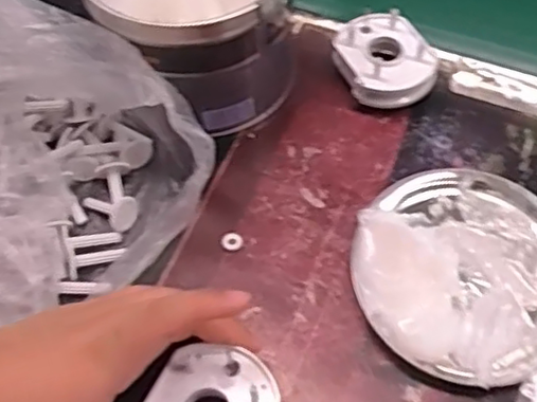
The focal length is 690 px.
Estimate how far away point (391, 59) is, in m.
0.459
